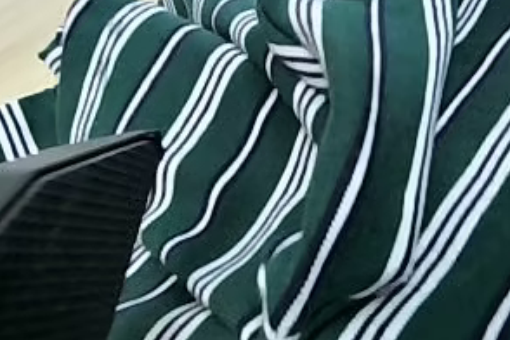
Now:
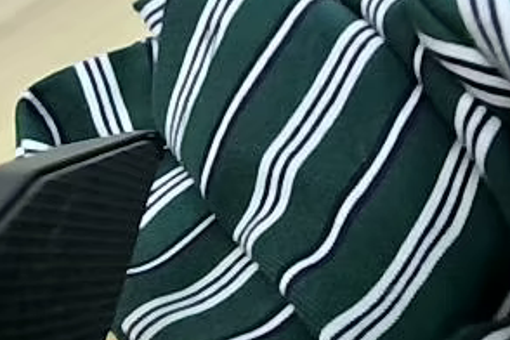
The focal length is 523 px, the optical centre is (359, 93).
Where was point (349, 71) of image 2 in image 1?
[218, 84]
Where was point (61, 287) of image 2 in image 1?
on the gripper
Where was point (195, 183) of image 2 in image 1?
hidden
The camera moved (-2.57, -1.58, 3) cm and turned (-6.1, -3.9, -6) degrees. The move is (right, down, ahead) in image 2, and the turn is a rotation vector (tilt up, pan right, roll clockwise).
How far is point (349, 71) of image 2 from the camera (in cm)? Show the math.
Match in image 1: (218, 84)
Lens distortion: small
Without the rotation = (218, 84) rotated by (6.1, 3.9, 6) degrees = (259, 16)
Shift in x = 259 − 349 = -90 px
Pixels from centre = 259 − 359 = -100 px
Depth = (focal length × move right − pixels from centre × move ahead) / shift = (523 × (-2.57) − (-100) × 3) / (-90) = (-1344.11 − (-300)) / (-90) = -1044.11 / (-90) = 11.6 cm
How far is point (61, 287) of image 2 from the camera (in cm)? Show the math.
Match in image 1: it moves with the camera, so can't triangulate
Depth ≈ 6.7 cm
